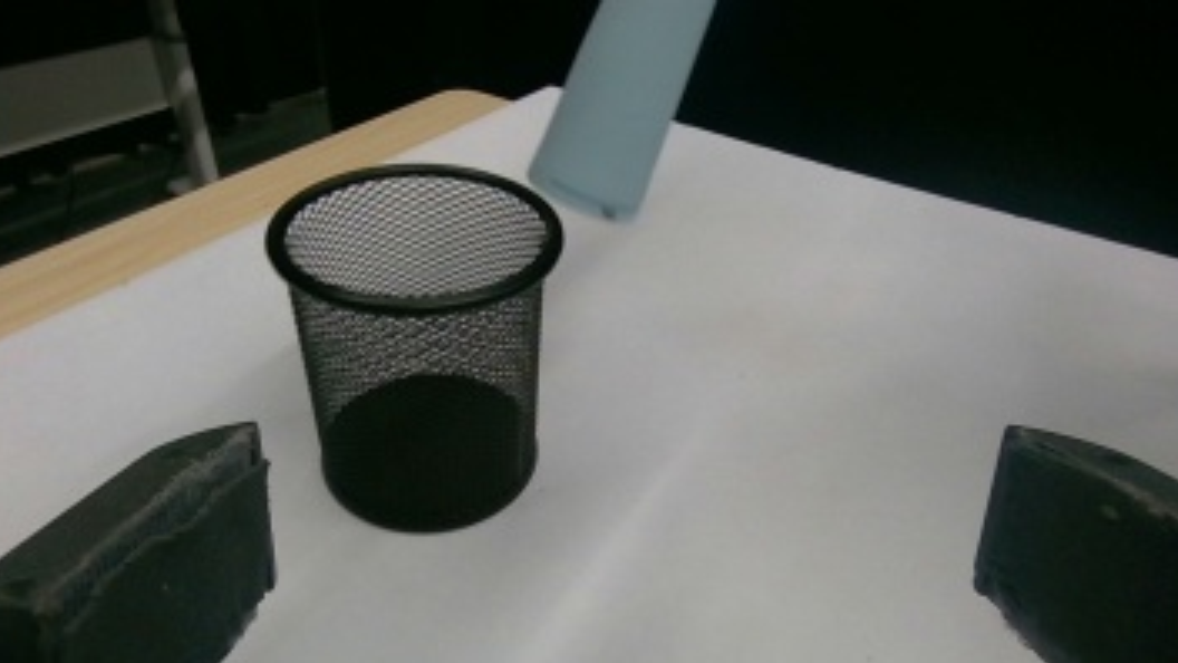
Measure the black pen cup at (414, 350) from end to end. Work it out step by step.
True size ≈ 12.8 cm
Opposite edges: (414, 165), (414, 530)
Size in the image = 530 − 165 = 365 px
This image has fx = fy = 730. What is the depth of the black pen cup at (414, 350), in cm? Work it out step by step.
Distance from the camera = focal length × true size / size in the image = 730 × 12.8 / 365 = 25.6 cm
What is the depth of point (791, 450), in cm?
30.7
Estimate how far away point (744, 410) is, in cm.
32.4
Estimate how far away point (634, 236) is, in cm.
43.4
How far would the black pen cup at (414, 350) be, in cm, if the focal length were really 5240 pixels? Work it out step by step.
Distance from the camera = focal length × true size / size in the image = 5240 × 12.8 / 365 = 183.8 cm
